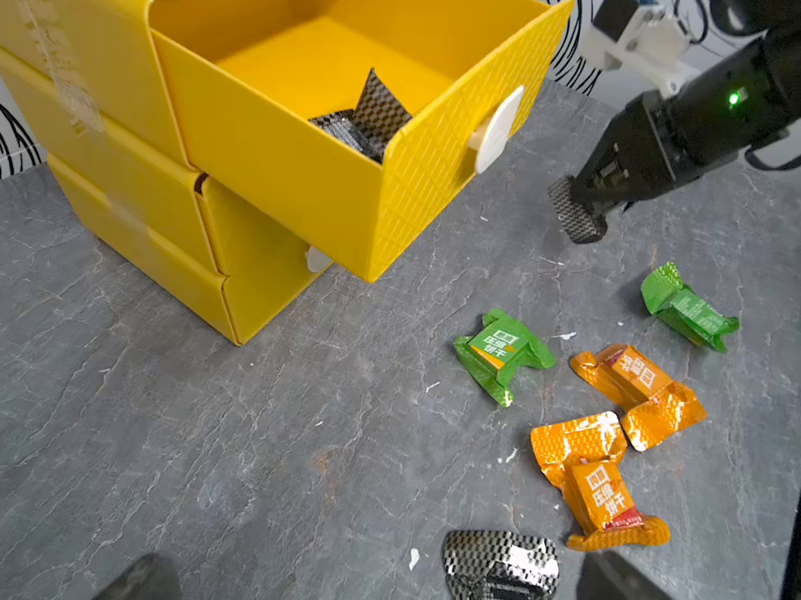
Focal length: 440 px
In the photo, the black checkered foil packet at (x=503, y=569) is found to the right of the gripper.
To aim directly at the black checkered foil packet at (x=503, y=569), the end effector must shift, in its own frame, down.
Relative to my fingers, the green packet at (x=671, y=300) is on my right.
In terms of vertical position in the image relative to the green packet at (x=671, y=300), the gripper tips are further down.
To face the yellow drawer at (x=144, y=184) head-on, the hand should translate 13.4 centimeters to the left and 4.2 centimeters up.
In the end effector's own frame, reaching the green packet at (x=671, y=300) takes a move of 26.9 centimeters to the right, 7.1 centimeters down and 29.8 centimeters forward.
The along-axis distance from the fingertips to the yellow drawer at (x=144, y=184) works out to 19.8 centimeters.
